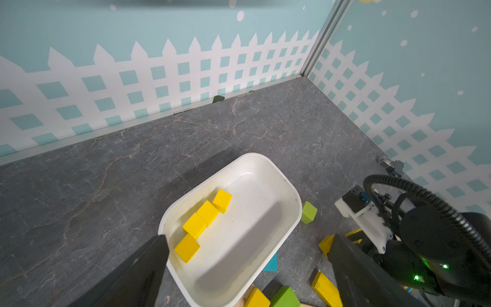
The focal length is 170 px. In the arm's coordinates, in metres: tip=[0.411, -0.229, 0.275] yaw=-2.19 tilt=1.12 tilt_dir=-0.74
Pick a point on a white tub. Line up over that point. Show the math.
White tub: at (252, 186)
Where the gripper would land: (210, 272)
Offset right in the picture ≈ 0.076 m
Offset up in the picture ≈ 0.157 m
Picture right, in the arm's axes = (cos(yaw), sin(yaw)) = (cos(-2.19), sin(-2.19)) = (-0.580, -0.814)
Picture up, in the arm's axes = (-sin(yaw), cos(yaw)) = (0.814, -0.580)
Move = offset right × picture right + offset up × picture up = 0.076 × (-0.580, -0.814) + 0.157 × (0.814, -0.580) = (0.084, -0.153) m
Goal = tip + move = (0.411, -0.229) + (0.084, -0.153) = (0.495, -0.382) m
Distance to move = √(0.084² + (-0.153)²) = 0.175 m
Already lined up (within 0.02 m)? 0.175 ≥ 0.02, so no
